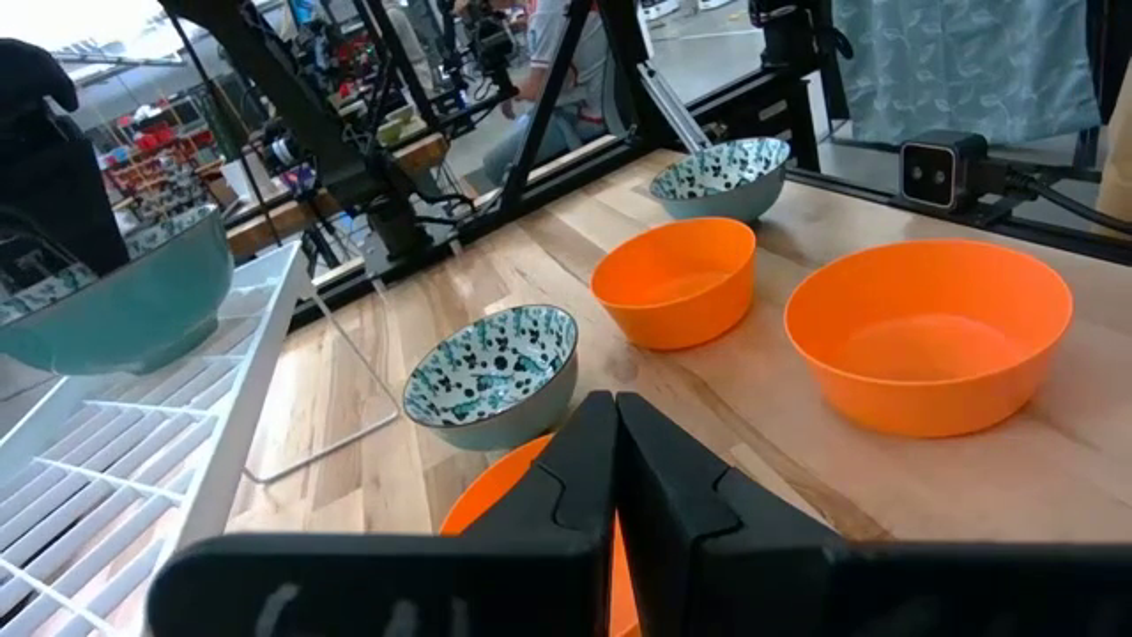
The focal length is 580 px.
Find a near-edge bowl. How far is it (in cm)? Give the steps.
Pixel: (736, 165)
Endpoints: (653, 180), (782, 180)
Size in pixels = 782 - 653 = 129 px
True size: about 11.8 cm
Distance from the camera = focal length * true size / size in pixels = 580 * 11.8 / 129 = 53.1 cm
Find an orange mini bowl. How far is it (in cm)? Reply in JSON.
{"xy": [929, 319], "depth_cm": 32.6}
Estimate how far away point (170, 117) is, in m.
2.736
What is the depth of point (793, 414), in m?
0.312
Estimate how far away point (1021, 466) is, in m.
0.242
